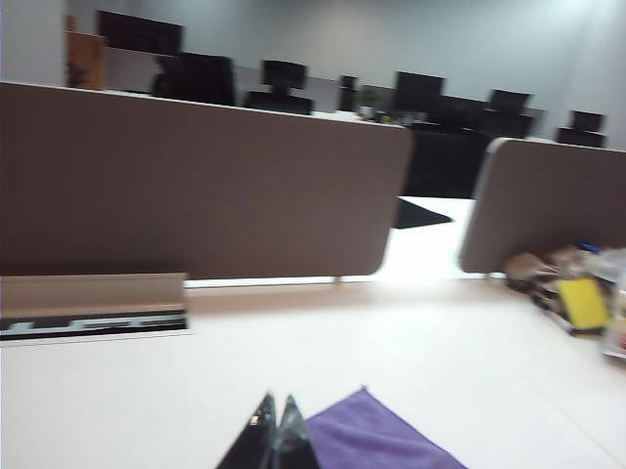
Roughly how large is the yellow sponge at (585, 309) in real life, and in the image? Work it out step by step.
Actual span ≈ 10.5 cm
Edge pixels: (574, 279), (593, 329)
Span in pixels = √((593 - 574)² + (329 - 279)²) = 53 px
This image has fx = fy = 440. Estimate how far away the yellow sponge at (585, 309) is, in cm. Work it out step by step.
Distance = focal length × actual span / span in pixels = 440 × 10.5 / 53 = 87.2 cm
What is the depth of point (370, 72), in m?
4.947
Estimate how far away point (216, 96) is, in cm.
273.6
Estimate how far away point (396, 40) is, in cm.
487.8
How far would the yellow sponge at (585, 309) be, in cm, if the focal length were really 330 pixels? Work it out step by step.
Distance = focal length × actual span / span in pixels = 330 × 10.5 / 53 = 65.4 cm
